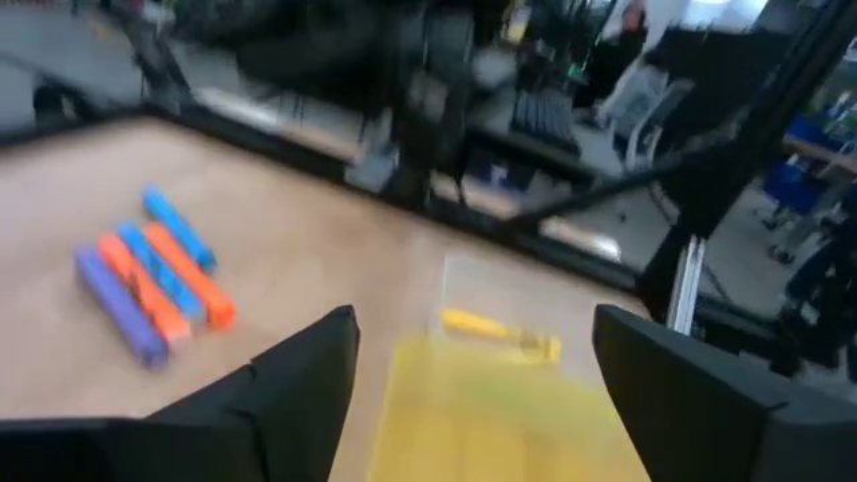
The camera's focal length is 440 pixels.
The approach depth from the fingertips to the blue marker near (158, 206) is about 0.30 m.
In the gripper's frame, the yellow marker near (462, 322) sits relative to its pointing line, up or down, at 0.16 m down.
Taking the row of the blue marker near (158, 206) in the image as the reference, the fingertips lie below it.
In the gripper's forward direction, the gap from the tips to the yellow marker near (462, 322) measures 0.28 m.
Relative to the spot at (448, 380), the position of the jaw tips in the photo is higher.
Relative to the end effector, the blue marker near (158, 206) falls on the left.
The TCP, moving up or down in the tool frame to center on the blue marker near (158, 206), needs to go 0.05 m down.
